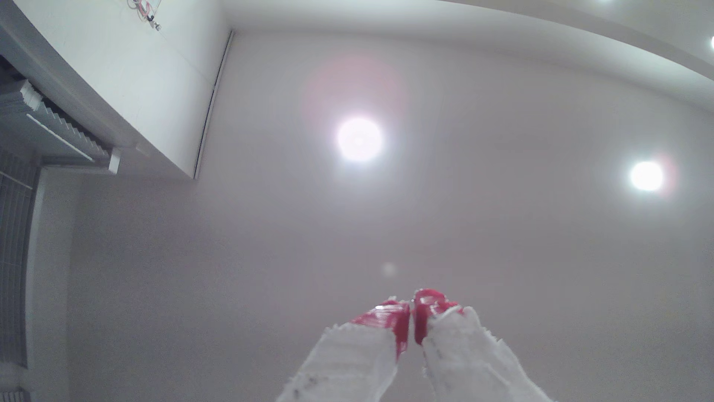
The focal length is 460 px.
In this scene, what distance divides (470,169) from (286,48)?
1.545 ft

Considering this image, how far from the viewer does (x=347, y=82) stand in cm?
91.7

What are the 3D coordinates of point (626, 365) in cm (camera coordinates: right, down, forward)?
(55.0, 34.2, 80.5)

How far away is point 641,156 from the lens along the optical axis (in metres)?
0.922

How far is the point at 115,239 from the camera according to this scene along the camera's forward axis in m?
0.822

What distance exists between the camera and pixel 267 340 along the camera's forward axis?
794 mm

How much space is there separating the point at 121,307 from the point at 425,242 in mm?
635

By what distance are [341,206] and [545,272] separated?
419 mm

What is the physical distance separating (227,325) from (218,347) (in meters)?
0.050

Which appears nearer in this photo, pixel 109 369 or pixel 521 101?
pixel 109 369

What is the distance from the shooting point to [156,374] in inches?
30.05

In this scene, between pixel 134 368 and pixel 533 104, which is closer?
pixel 134 368

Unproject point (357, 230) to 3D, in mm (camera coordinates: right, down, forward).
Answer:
(-33, 37, 849)

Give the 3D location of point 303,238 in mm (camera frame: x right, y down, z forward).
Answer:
(-132, 53, 842)

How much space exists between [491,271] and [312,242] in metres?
0.339

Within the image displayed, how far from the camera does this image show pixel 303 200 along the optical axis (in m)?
0.858

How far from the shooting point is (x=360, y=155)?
34.77 inches

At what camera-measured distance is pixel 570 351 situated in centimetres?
81.0

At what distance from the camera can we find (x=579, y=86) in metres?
0.951

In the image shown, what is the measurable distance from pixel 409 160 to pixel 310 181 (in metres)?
0.194
